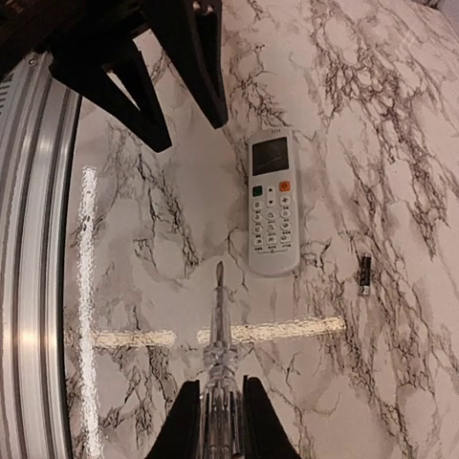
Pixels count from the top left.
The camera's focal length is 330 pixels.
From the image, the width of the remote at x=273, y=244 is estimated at 4.5 centimetres.
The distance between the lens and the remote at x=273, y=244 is 29.1 centimetres.
